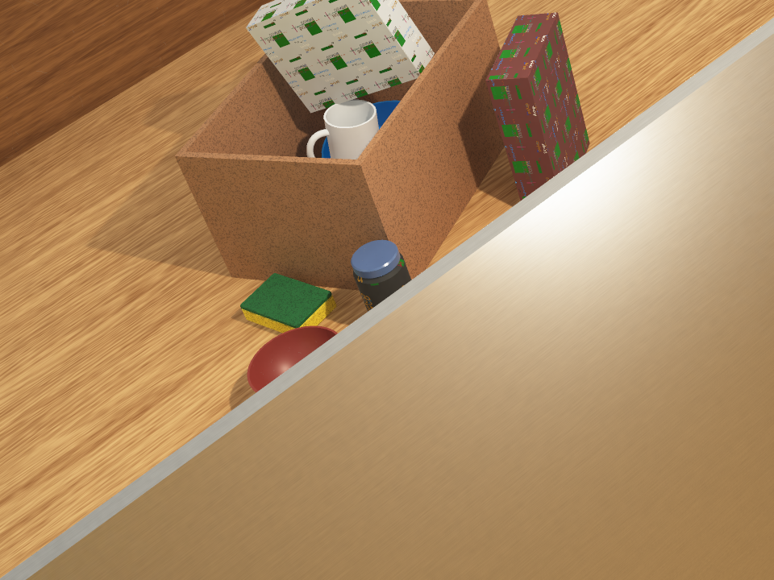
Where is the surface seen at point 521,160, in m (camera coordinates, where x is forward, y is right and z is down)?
(1.859, 0.181, -0.175)

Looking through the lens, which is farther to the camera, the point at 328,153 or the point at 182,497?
the point at 328,153

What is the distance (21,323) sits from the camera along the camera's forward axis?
207.8cm

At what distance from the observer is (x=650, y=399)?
147.4cm

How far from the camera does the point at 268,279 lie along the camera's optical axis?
6.331ft

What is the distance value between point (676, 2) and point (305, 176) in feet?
2.62

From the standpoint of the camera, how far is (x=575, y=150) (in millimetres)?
1939

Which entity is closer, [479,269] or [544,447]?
[479,269]

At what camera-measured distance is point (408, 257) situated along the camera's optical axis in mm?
1844

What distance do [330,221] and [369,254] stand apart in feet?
0.28

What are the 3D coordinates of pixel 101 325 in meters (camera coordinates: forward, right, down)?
(2.012, -0.418, 0.052)

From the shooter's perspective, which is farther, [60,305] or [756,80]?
[60,305]

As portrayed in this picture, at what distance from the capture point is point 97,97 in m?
2.54

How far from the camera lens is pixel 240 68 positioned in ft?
8.22

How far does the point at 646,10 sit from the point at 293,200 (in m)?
0.76

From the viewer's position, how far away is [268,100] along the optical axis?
2.03m

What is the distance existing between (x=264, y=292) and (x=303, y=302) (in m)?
0.07
